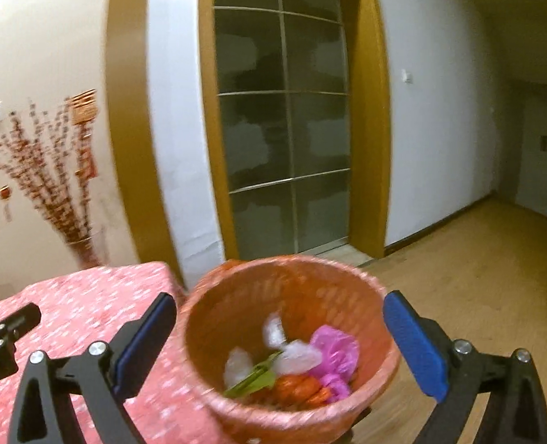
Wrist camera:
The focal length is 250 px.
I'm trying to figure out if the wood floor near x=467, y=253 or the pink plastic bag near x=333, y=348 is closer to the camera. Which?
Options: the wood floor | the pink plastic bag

the pink plastic bag

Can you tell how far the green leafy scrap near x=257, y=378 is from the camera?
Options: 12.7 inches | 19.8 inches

12.7 inches

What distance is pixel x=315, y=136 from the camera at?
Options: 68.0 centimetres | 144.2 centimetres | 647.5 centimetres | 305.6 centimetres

144.2 centimetres

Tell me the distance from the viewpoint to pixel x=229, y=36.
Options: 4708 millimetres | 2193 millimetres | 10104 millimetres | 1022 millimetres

1022 millimetres

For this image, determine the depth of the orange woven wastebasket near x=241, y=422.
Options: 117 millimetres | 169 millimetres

169 millimetres

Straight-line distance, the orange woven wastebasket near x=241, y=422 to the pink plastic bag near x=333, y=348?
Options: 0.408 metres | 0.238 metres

0.238 metres

